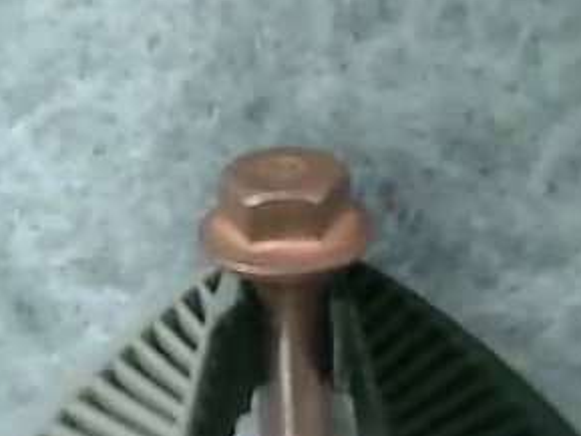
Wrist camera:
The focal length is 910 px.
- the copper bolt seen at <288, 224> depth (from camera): 11 centimetres.
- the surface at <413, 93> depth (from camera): 11 centimetres.
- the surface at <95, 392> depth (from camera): 10 centimetres.
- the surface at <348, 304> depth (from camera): 11 centimetres.
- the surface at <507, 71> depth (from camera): 11 centimetres.
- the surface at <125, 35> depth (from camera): 11 centimetres.
